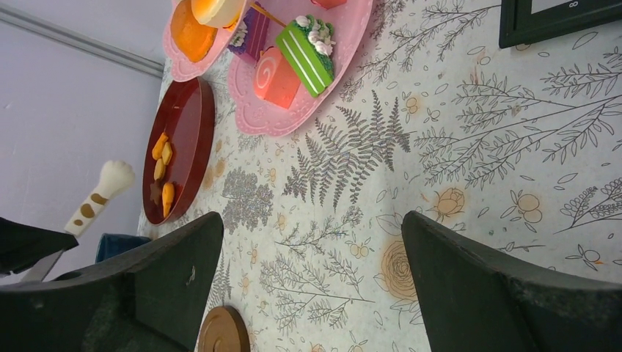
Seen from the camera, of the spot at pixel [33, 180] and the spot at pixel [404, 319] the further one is the spot at pixel [33, 180].
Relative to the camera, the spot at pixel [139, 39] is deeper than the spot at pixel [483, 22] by 54.9 centimetres.
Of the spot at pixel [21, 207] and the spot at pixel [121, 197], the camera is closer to the spot at pixel [21, 207].
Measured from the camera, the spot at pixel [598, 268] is 15.0 centimetres away.
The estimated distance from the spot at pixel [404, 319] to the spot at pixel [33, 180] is 81.6 centimetres.
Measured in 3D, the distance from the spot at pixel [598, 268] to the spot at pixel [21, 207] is 90.7 centimetres.
